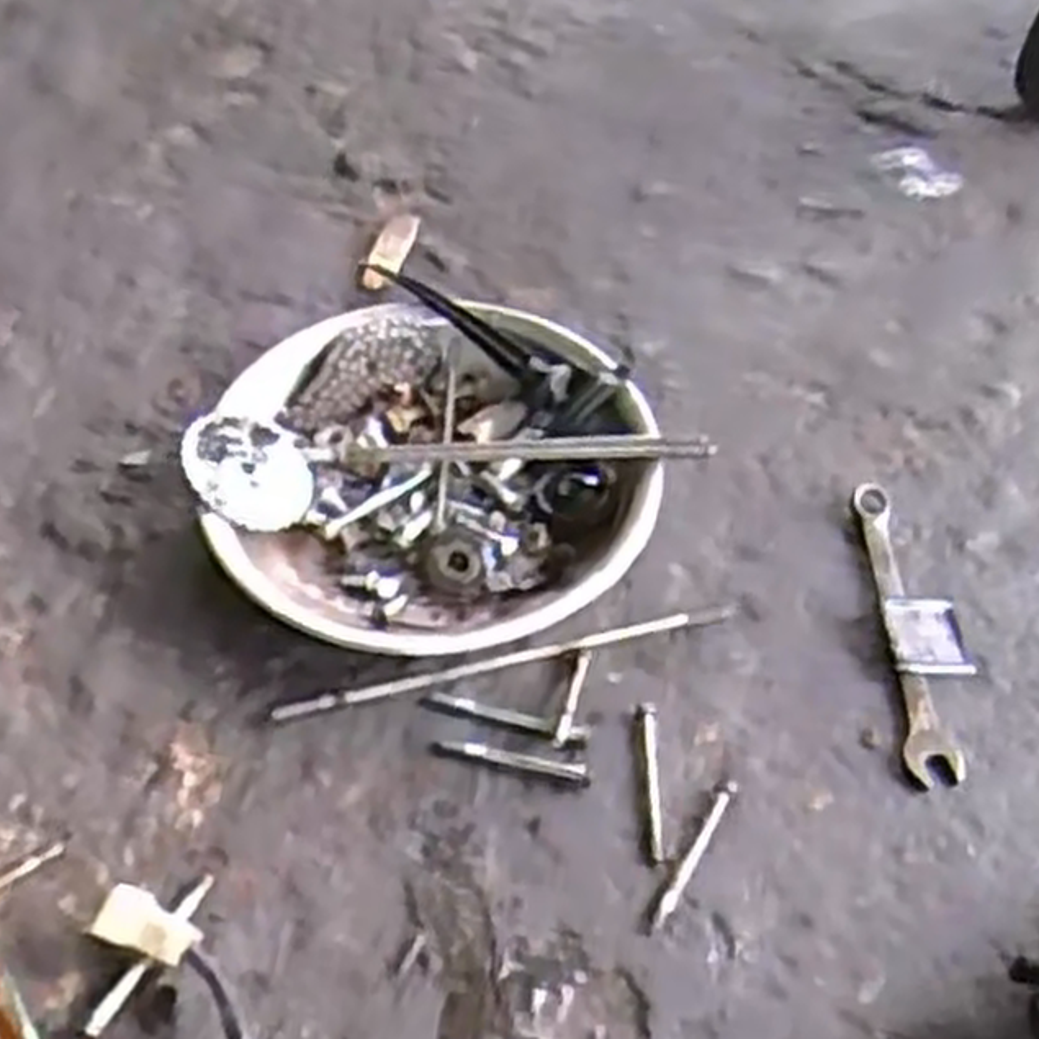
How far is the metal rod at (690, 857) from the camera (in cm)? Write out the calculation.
Edges: (732, 781), (652, 932)
Physical span across the view ≈ 6.8 cm
Apparent span = √((732 - 652)² + (932 - 781)²) = 171 px
Focal length ≈ 1310 px
Depth = focal length × physical span / apparent span = 1310 × 6.8 / 171 = 52.1 cm
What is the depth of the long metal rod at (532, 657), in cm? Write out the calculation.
Edges: (270, 716), (734, 610)
Physical span across the view ≈ 21.0 cm
Apparent span = √((734 - 270)² + (716 - 610)²) = 476 px
Depth = focal length × physical span / apparent span = 1310 × 21.0 / 476 = 57.8 cm
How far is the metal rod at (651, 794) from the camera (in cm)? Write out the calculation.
Edges: (646, 703), (658, 865)
Physical span across the view ≈ 6.7 cm
Apparent span = √((658 - 646)² + (865 - 703)²) = 162 px
Depth = focal length × physical span / apparent span = 1310 × 6.7 / 162 = 54.2 cm
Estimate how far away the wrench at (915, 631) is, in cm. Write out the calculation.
Edges: (868, 482), (929, 790)
Physical span across the view ≈ 14.7 cm
Apparent span = √((929 - 868)² + (790 - 482)²) = 314 px
Depth = focal length × physical span / apparent span = 1310 × 14.7 / 314 = 61.3 cm
